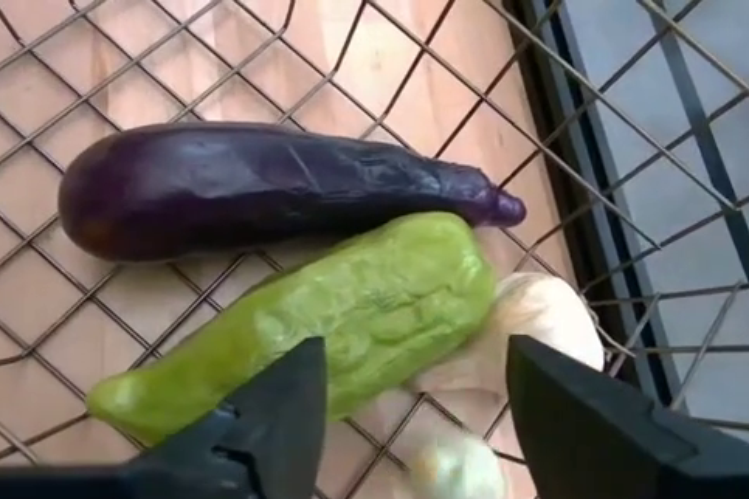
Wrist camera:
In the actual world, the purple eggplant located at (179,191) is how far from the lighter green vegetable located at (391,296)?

7.4 centimetres

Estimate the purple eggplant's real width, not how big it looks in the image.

3.7 centimetres

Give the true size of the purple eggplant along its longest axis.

13.6 centimetres

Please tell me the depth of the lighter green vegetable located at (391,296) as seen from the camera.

15.7 centimetres

